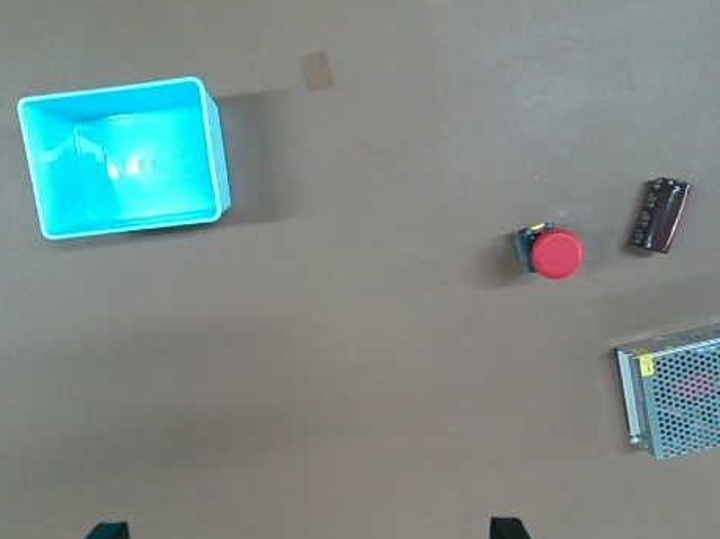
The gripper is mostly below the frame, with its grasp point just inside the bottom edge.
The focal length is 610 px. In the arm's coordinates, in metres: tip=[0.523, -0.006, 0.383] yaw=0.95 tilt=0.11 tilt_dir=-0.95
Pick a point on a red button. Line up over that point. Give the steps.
Red button: pixel (557, 251)
Going straight down, the gripper lands at: (355, 291)
Gap right in the image ≈ 0.159 m
Gap up in the image ≈ 0.041 m
Image right, in the arm's axes = (cos(yaw), sin(yaw)) = (cos(0.95), sin(0.95)) = (0.582, 0.813)
Image up, in the arm's axes = (-sin(yaw), cos(yaw)) = (-0.813, 0.582)
Move = gap right × image right + gap up × image up = 0.159 × (0.582, 0.813) + 0.041 × (-0.813, 0.582) = (0.059, 0.153) m
New position = tip + move = (0.523, -0.006) + (0.059, 0.153) = (0.582, 0.147) m
Length of the move = √(0.059² + 0.153²) = 0.164 m
Lined up before the move (within 0.02 m)? 0.164 ≥ 0.02, so no
